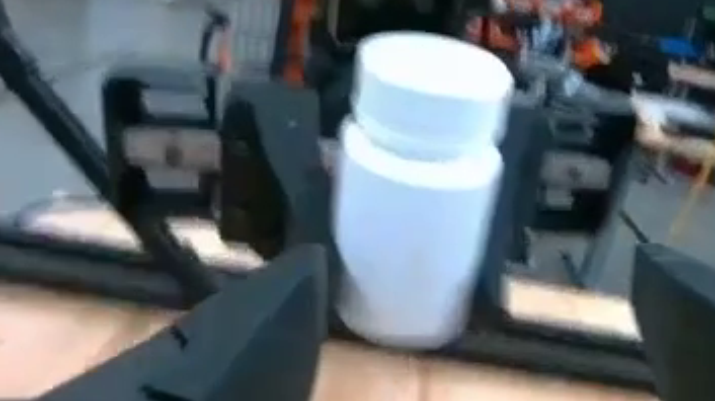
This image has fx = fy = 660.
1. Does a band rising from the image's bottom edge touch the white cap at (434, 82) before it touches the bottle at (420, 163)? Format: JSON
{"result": "no"}
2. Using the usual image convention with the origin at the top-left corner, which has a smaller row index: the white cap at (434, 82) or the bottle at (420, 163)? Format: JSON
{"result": "the white cap"}
